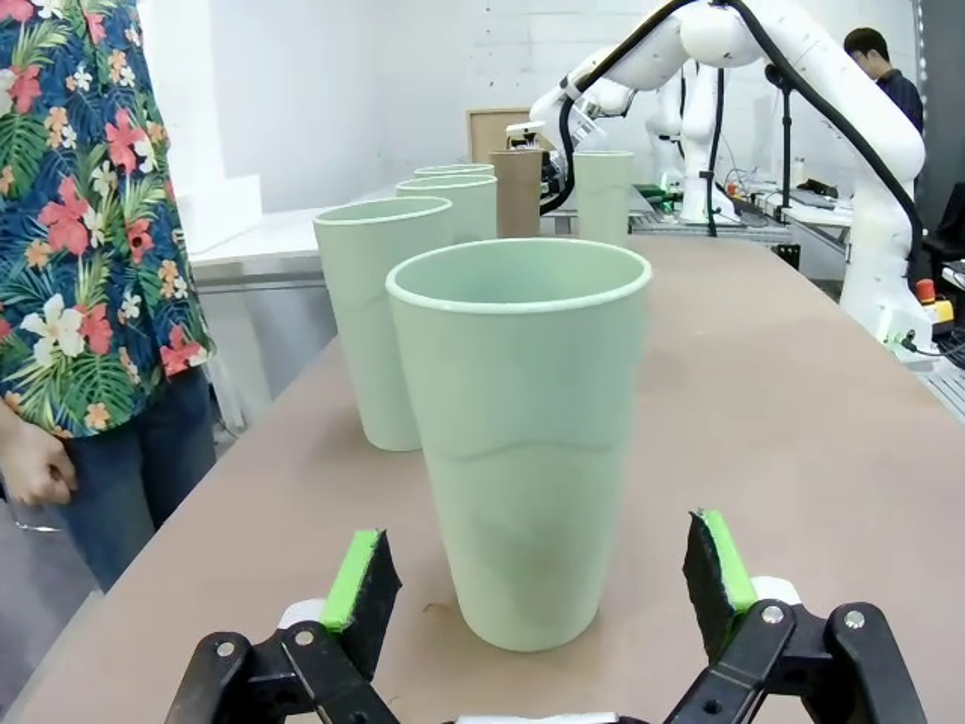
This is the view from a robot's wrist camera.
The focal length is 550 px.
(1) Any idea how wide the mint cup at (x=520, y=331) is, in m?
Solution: The mint cup at (x=520, y=331): about 0.073 metres.
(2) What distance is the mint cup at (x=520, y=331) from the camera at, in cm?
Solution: I'd estimate 14.8 centimetres.
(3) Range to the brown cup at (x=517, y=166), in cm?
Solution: Roughly 81.0 centimetres.
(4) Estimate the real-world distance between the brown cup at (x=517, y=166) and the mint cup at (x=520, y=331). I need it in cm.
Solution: 73.2 centimetres or so.
